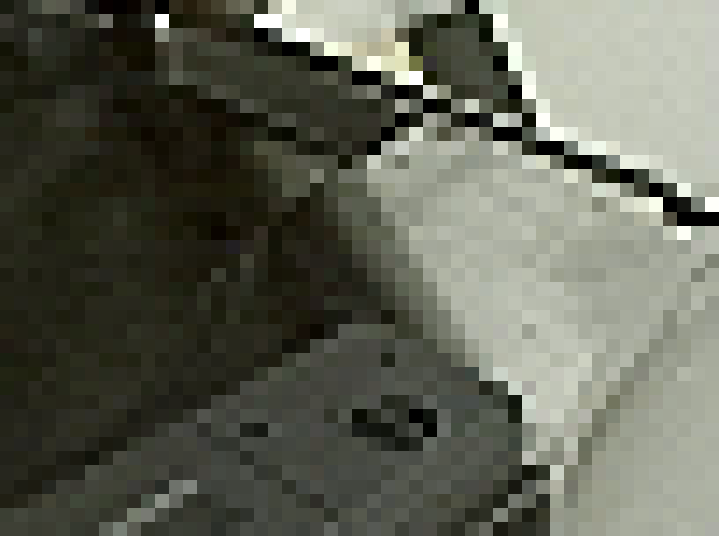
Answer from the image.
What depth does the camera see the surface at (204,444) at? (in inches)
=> Around 16.4 in.
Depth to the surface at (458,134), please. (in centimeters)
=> Around 69.1 cm.
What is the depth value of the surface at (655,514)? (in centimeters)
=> Around 23.3 cm.
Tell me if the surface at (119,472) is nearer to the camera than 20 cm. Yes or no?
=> No.
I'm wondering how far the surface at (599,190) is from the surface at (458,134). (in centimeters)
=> Around 9.4 cm.
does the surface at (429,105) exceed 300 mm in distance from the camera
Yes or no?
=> Yes.
